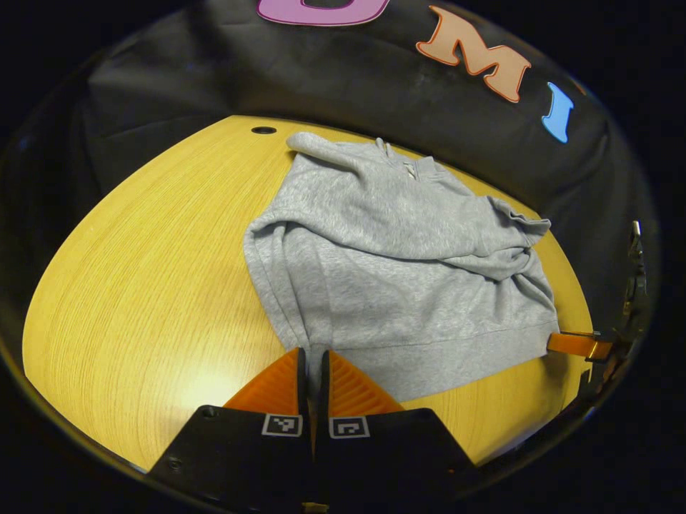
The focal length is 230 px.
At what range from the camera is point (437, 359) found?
0.156 metres

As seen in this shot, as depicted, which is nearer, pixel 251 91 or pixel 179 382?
pixel 179 382

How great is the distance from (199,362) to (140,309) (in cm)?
7.1

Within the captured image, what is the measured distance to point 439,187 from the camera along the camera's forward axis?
35.8 centimetres

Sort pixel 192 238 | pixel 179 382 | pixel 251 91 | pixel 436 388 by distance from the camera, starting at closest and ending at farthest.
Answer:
pixel 179 382, pixel 436 388, pixel 192 238, pixel 251 91

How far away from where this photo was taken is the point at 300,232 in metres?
0.193

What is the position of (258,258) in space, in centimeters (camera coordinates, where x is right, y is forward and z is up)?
(-6.6, 17.0, -0.1)

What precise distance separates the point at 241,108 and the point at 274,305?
52.5 cm

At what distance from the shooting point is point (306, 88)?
0.352 m

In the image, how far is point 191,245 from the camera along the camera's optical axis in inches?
6.86

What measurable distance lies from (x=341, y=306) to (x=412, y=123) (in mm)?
506

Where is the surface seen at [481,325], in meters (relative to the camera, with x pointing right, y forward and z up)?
(0.137, 0.185, -0.075)

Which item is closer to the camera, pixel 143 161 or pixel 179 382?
pixel 179 382

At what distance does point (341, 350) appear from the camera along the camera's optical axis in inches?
5.69

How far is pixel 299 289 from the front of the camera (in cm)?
16.3

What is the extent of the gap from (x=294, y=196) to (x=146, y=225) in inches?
6.45

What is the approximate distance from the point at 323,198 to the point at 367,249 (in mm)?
71

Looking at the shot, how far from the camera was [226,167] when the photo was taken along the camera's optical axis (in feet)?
0.874

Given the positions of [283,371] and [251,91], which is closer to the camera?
[283,371]

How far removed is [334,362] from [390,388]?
0.054 metres

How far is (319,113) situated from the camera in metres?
0.416

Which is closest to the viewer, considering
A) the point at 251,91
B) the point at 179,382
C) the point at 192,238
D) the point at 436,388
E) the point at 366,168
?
the point at 179,382

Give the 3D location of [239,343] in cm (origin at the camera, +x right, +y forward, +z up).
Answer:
(-7.0, 13.7, -6.9)
